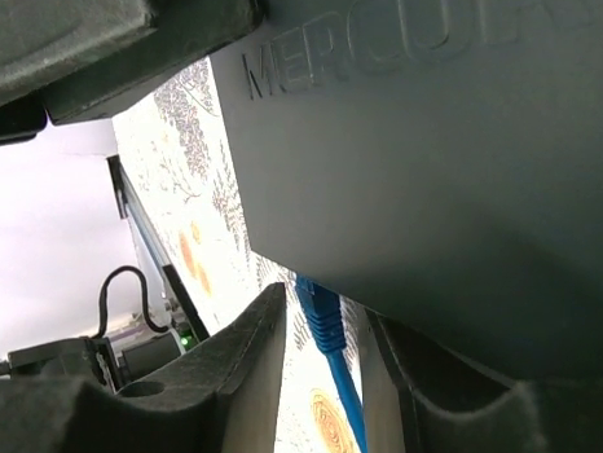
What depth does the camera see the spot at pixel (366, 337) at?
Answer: 113 mm.
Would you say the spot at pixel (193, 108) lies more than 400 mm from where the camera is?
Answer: No.
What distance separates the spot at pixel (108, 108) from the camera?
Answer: 142 mm.
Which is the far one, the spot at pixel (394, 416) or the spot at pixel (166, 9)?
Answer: The spot at pixel (166, 9).
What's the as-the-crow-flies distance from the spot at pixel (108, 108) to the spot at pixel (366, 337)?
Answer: 94 mm.
